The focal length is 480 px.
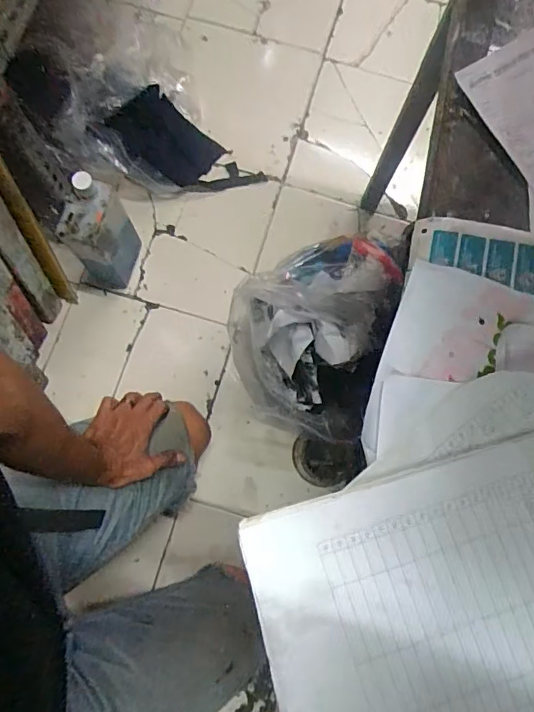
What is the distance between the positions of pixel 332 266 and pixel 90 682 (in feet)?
1.914

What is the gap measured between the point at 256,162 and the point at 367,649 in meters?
0.820

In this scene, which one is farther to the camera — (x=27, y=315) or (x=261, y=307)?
(x=27, y=315)

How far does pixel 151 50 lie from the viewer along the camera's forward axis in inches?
33.92

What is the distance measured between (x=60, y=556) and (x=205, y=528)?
0.887 feet

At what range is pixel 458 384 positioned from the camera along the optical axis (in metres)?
0.361

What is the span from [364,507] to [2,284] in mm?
565

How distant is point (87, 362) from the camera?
2.766ft

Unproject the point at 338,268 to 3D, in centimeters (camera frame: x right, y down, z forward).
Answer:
(10.2, -12.4, 68.5)

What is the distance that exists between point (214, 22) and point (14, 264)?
2.129 ft

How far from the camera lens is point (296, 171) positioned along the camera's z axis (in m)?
0.917

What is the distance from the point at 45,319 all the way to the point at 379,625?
70.0cm

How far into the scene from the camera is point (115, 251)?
29.68 inches

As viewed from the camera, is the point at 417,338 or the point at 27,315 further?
the point at 27,315

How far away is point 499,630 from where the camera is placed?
0.324 m

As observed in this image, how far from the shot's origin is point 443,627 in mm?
324

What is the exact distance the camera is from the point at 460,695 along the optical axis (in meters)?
0.315

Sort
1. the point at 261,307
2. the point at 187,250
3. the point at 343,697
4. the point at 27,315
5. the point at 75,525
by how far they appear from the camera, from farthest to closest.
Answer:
the point at 187,250 > the point at 27,315 > the point at 261,307 > the point at 75,525 > the point at 343,697

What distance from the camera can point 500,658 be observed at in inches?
12.56

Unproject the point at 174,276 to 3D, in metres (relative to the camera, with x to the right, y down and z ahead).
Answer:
(-0.167, -0.144, 0.863)

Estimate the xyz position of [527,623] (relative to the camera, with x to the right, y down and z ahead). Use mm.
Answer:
(176, 181, 324)

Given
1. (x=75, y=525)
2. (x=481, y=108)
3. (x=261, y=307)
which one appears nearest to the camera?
(x=481, y=108)

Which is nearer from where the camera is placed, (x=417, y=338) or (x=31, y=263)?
(x=417, y=338)
